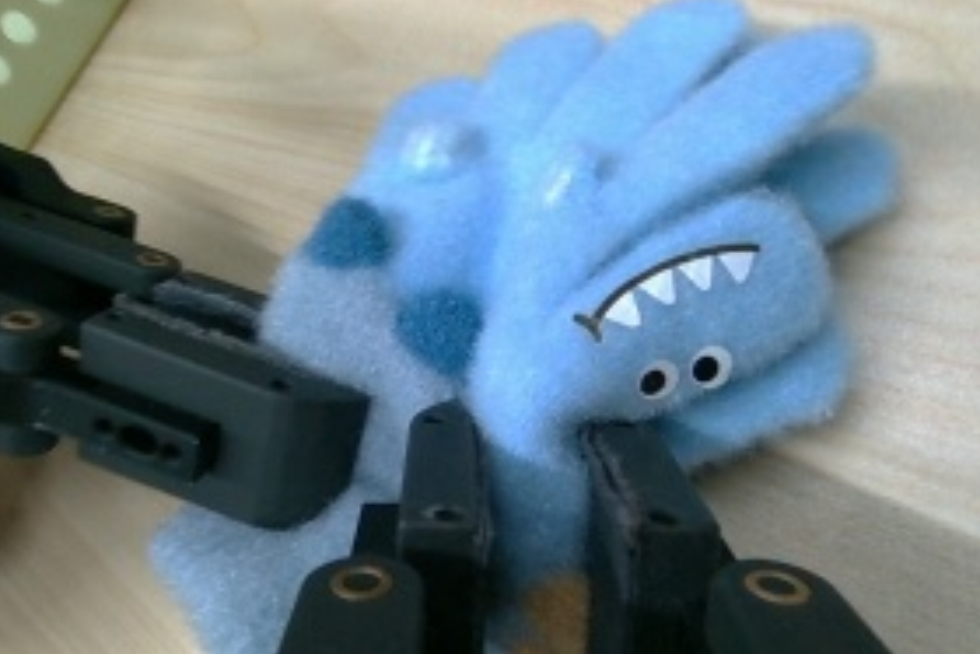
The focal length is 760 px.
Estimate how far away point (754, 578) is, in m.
0.06
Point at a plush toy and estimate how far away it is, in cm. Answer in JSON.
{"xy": [558, 267], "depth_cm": 8.9}
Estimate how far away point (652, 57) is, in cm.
9.8
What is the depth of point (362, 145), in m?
0.17
